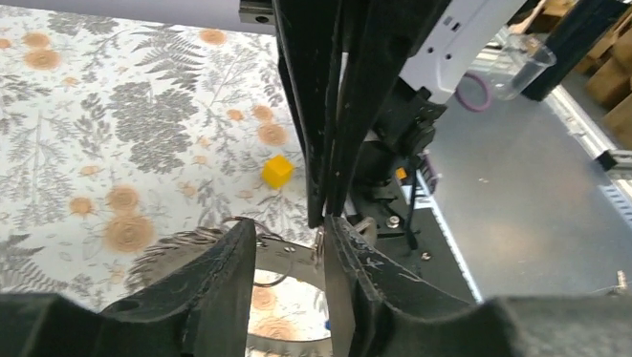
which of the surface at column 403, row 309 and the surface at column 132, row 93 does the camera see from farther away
the surface at column 132, row 93
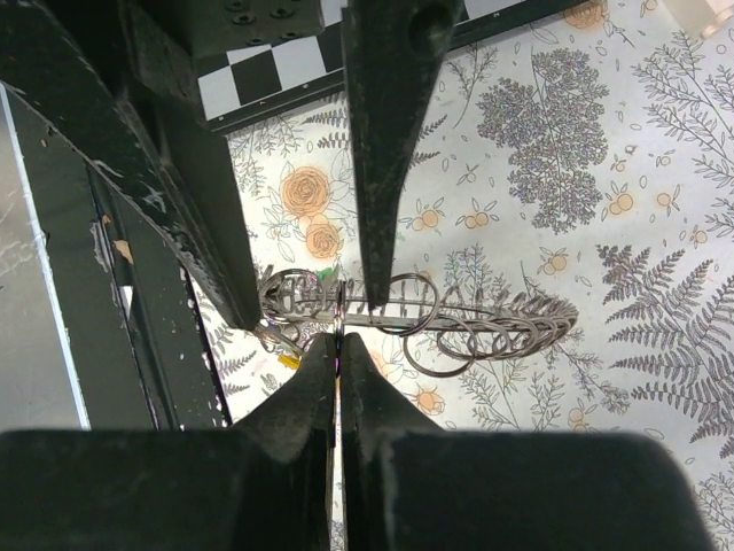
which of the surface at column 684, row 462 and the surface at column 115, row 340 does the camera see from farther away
the surface at column 115, row 340
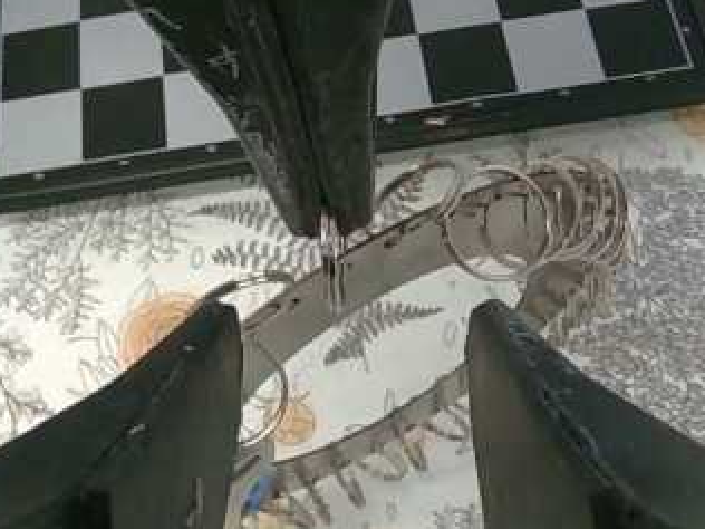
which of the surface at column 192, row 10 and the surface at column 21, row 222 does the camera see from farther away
the surface at column 21, row 222
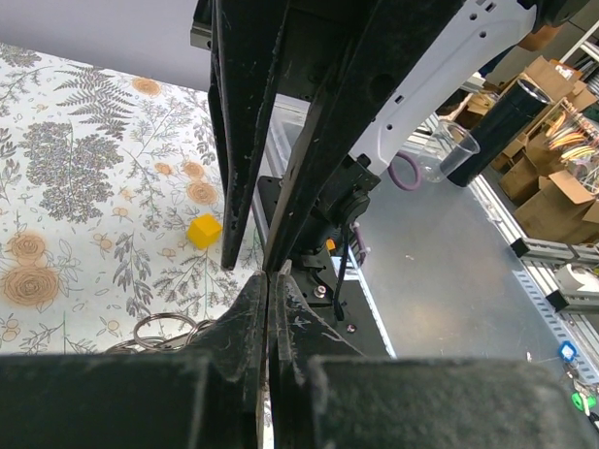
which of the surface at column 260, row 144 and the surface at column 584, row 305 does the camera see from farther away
the surface at column 584, row 305
